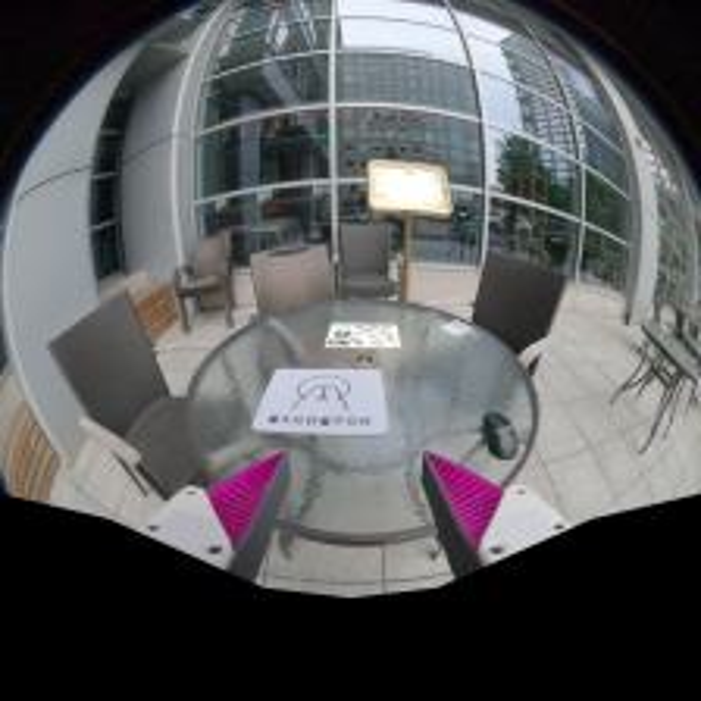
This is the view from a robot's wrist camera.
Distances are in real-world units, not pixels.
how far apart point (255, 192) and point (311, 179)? About 0.70 metres.
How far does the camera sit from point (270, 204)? About 2.85 metres.
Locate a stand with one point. (408, 189)
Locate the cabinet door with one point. I can't tell, because I don't see any cabinet door.
